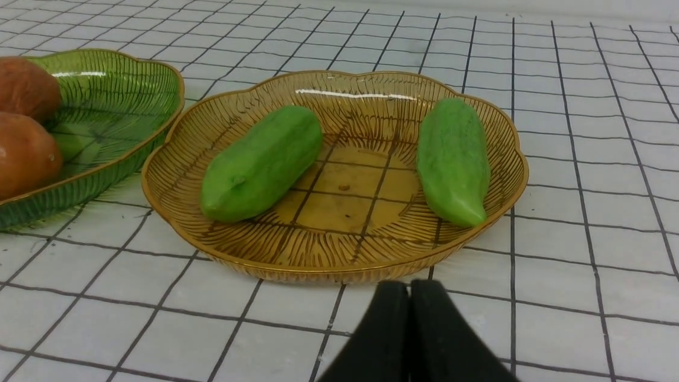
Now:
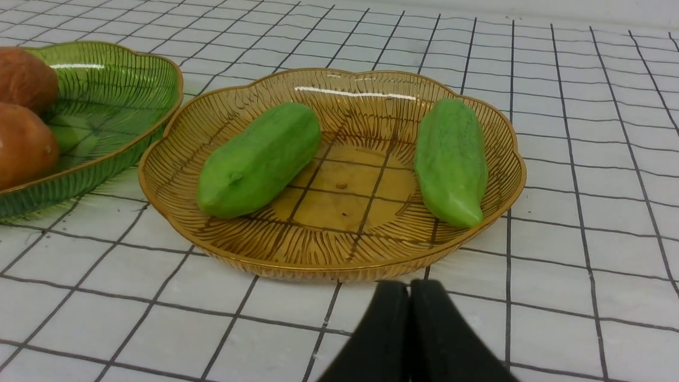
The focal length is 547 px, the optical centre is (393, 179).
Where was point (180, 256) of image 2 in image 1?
[185, 261]
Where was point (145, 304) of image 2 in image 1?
[151, 310]
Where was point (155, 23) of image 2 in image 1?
[156, 29]
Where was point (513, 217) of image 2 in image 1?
[516, 216]
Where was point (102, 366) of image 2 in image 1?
[109, 372]
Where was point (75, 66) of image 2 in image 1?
[77, 74]
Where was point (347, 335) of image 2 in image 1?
[348, 336]
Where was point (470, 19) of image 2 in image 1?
[470, 17]
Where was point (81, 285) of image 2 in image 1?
[87, 292]
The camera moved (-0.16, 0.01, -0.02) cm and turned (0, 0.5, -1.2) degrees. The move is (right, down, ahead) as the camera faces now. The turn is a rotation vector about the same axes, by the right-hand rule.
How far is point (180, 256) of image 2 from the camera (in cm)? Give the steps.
Same point in image 1: (185, 261)
Lens distortion: small
With the camera's turn undone = (185, 261) rotated by (0, -0.5, 1.2) degrees = (178, 257)
Shift in x = 178 − 180 = -2 px, too small to triangulate
Depth by eye ≈ 33.9 cm
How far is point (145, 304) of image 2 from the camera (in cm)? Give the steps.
Same point in image 1: (151, 310)
Lens distortion: small
With the camera's turn undone = (151, 310) rotated by (0, -0.5, 1.2) degrees = (143, 305)
Shift in x = 143 − 145 = -2 px, too small to triangulate
Depth by eye ≈ 30.6 cm
